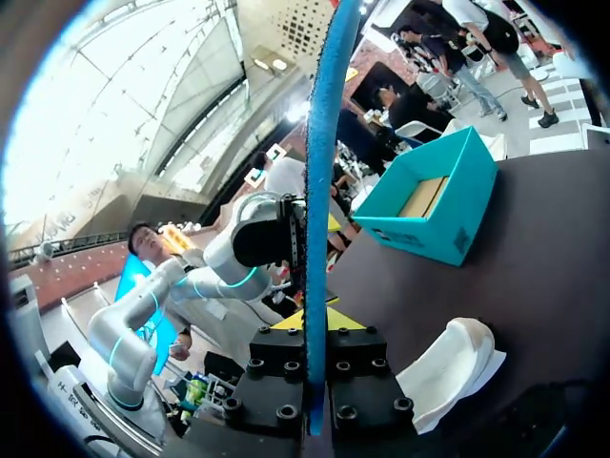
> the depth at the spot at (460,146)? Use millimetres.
It's about 393 millimetres away.
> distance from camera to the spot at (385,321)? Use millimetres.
Looks like 416 millimetres.
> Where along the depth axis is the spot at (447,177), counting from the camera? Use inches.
I'd estimate 20.8 inches.
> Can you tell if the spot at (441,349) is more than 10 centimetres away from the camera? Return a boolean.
true
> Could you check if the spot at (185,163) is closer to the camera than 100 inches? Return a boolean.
false
